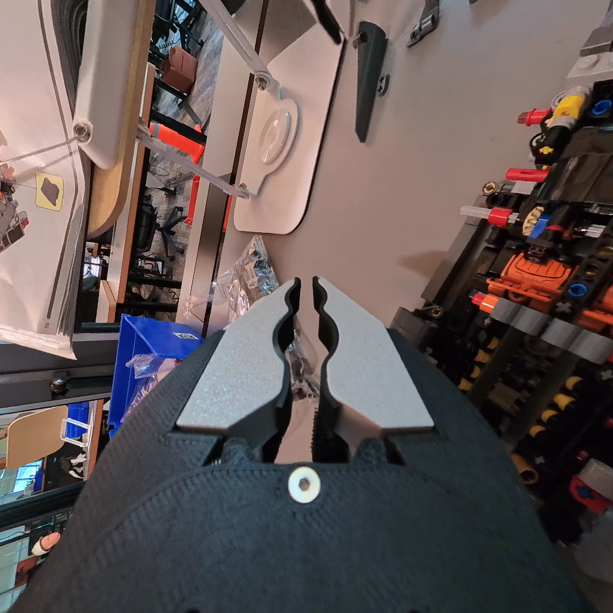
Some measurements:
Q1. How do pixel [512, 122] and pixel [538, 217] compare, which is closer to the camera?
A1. pixel [538, 217]

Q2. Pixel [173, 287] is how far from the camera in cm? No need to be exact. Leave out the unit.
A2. 187

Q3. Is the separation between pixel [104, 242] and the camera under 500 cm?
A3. yes

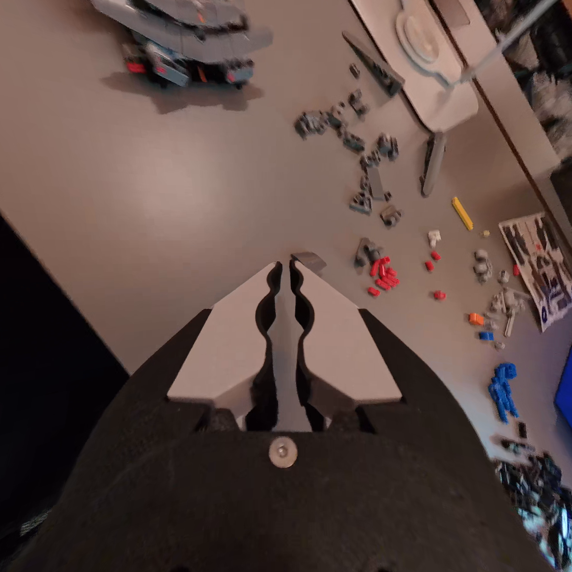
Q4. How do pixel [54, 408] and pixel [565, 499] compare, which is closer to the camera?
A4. pixel [54, 408]

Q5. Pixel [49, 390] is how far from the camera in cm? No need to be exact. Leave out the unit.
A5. 13

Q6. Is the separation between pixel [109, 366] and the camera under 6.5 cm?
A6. no

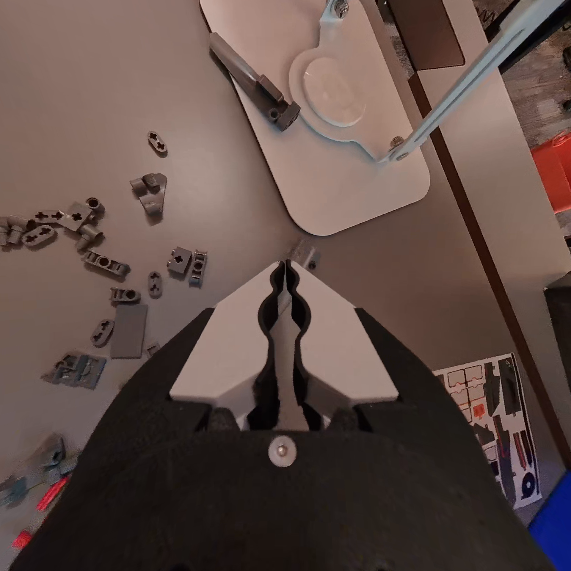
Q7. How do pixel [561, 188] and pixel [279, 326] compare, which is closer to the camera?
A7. pixel [279, 326]

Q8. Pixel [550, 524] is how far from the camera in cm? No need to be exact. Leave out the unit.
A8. 24

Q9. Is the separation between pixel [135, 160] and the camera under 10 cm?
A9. no

